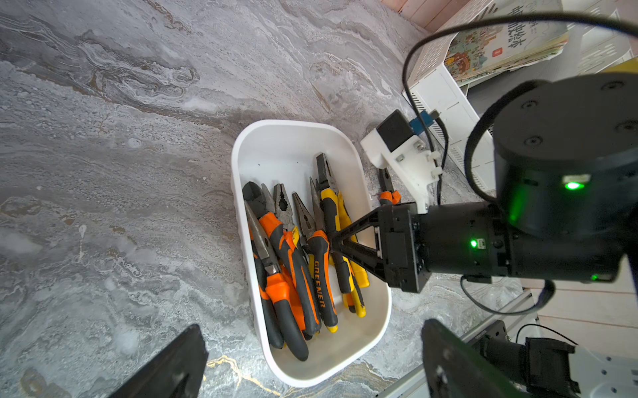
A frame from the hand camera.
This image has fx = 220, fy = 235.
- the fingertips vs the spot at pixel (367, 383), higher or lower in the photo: higher
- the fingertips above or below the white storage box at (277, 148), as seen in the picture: below
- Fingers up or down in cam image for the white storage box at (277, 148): up
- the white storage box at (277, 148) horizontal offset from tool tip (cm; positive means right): -4.3
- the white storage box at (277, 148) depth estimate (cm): 27.3
